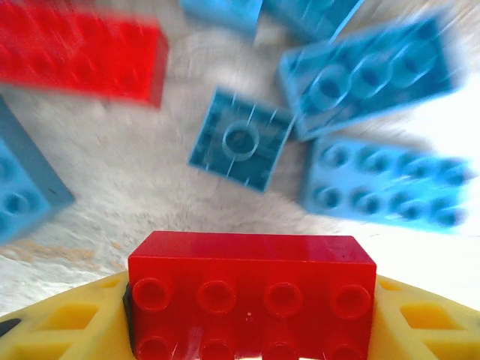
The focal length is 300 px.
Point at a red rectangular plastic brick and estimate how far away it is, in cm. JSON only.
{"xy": [219, 296], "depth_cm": 7.4}
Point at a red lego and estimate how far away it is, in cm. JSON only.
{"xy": [70, 50], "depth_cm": 11.2}
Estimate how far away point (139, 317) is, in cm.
7.6
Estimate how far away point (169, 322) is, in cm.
7.5
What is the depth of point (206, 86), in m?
0.131
